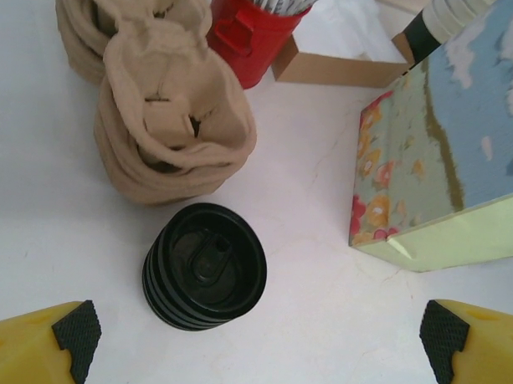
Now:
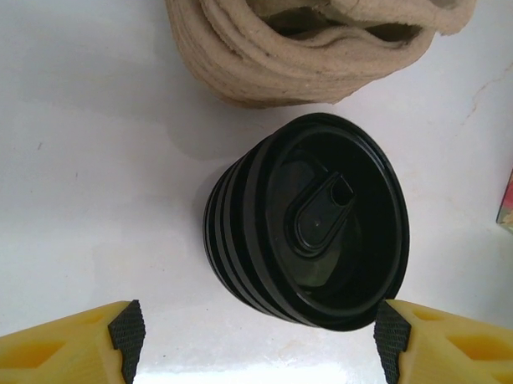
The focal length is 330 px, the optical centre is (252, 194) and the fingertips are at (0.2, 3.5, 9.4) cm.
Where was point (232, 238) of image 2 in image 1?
[157, 284]
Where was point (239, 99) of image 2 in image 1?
[151, 203]
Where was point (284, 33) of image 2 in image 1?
[163, 172]
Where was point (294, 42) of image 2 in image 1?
[169, 174]
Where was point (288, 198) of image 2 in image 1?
[187, 253]
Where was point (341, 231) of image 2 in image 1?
[228, 267]
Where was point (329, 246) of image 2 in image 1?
[219, 277]
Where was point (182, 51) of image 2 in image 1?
[113, 183]
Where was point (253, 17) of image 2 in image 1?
[144, 167]
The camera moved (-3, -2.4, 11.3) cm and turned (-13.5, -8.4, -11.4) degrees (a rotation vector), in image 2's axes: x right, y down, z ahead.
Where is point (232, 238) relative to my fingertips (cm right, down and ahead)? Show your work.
Match in image 1: (157, 284)
Lens distortion: small
Corrected for the turn = (157, 284) rotated by (13.5, 8.4, 11.4) degrees = (202, 188)
Shift in y = 188 - 238 = -50 px
Pixels from centre = 188 - 194 = -6 px
Depth = (focal length * move down - pixels from centre * move ahead) / shift = (330 * (-2.4) - (-6) * 11.3) / (-50) = (-792 - (-67.8)) / (-50) = -724.2 / (-50) = 14.5 cm
Right of the camera = (x - centre x) * depth / focal length = (232 - 252) * 14.5 / 330 = -0.9 cm
Down from the camera = (y - centre y) * depth / focal length = (238 - 194) * 14.5 / 330 = 1.9 cm
From the fingertips = (right, down, depth) - fingertips = (-0.9, 1.9, 14.5) - (0.2, 3.5, 9.4) = (-1.1, -1.6, 5.1) cm
Would the fingertips close on that exact spot? no
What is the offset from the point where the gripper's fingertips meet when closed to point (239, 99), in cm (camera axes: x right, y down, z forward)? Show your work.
Match in image 1: (151, 203)
Lens distortion: small
Corrected for the turn = (151, 203) rotated by (13.5, 8.4, 11.4) degrees = (208, 110)
Shift in x = 208 - 239 = -31 px
Pixels from centre = 208 - 252 = -44 px
Depth = (focal length * move right - pixels from centre * move ahead) / shift = (330 * (-3) - (-44) * 11.3) / (-31) = (-990 - (-497.2)) / (-31) = -492.8 / (-31) = 15.9 cm
Right of the camera = (x - centre x) * depth / focal length = (239 - 252) * 15.9 / 330 = -0.6 cm
Down from the camera = (y - centre y) * depth / focal length = (99 - 194) * 15.9 / 330 = -4.6 cm
From the fingertips = (right, down, depth) - fingertips = (-0.6, -4.6, 15.9) - (0.2, 3.5, 9.4) = (-0.8, -8.1, 6.5) cm
Would the fingertips close on that exact spot? no
